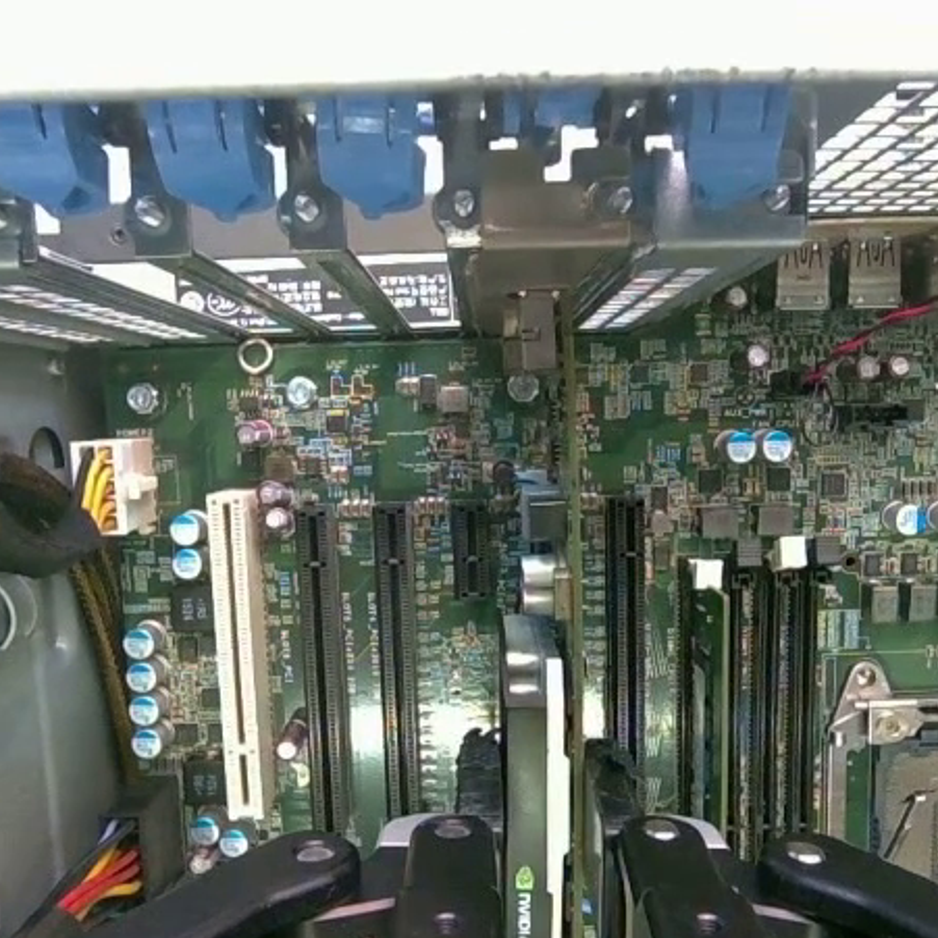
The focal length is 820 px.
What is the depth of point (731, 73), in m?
0.067
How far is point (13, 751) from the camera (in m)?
0.182
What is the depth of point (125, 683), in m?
0.222
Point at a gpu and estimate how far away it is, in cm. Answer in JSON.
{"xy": [535, 708], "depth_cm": 15.0}
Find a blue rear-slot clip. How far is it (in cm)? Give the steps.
Pixel: (373, 159)
Edge pixels: (319, 159), (423, 152)
Size in the image = √((423 − 319)² + (159 − 152)²) = 104 px
Real size ≈ 1.2 cm
Distance from the camera = focal length × real size / size in the image = 820 × 1.2 / 104 = 9.5 cm
